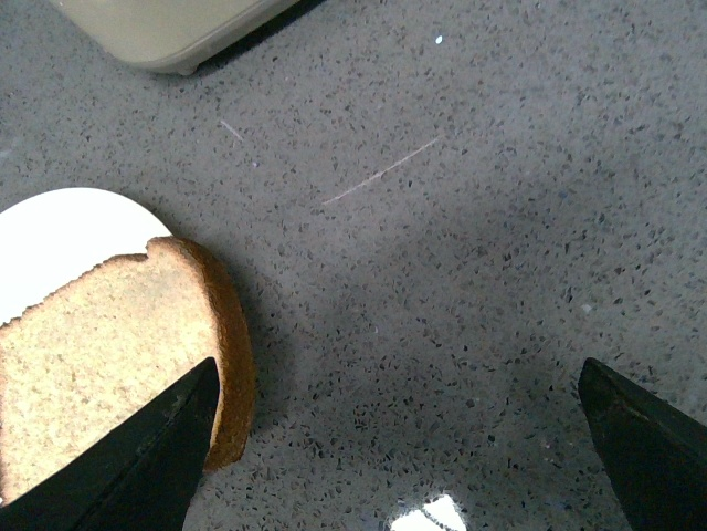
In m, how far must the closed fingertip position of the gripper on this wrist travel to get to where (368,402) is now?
0.072

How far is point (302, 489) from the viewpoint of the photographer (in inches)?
6.56

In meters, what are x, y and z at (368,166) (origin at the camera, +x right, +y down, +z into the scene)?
(0.006, -0.045, 0.189)

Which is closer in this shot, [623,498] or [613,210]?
[623,498]

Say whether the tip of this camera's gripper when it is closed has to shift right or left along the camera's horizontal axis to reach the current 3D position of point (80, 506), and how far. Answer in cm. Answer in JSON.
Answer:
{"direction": "left", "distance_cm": 4.5}

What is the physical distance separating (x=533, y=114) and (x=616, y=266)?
6.7 cm

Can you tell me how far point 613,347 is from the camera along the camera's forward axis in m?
0.147

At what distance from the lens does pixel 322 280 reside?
0.183 metres

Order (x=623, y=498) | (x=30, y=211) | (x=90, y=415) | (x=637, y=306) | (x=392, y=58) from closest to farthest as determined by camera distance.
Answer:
(x=623, y=498), (x=637, y=306), (x=90, y=415), (x=392, y=58), (x=30, y=211)

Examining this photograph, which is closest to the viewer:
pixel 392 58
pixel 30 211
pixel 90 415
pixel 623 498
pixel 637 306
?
pixel 623 498

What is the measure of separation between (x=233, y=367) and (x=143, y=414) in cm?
6.7

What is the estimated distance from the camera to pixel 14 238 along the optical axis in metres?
0.225

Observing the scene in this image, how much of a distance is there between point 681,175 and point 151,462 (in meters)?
0.181

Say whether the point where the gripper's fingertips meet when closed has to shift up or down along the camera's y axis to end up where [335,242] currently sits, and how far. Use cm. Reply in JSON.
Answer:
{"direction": "up", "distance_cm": 3.4}

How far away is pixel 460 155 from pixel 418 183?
0.066 ft

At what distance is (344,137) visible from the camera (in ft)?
0.641

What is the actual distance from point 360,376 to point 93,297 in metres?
0.116

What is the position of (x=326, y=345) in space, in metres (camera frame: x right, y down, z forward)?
(-0.011, 0.030, 0.177)

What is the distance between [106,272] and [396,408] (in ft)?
0.425

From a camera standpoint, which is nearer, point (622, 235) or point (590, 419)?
point (590, 419)

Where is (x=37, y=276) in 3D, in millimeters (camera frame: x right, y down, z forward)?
(-164, 3, 225)

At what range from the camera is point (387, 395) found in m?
0.165

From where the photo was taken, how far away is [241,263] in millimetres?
196

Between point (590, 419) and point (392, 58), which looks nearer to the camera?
point (590, 419)

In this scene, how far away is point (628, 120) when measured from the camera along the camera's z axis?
0.532 feet

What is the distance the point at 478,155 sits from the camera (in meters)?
0.176

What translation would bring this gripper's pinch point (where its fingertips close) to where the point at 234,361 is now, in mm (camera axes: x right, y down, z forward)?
(-47, 7, 45)
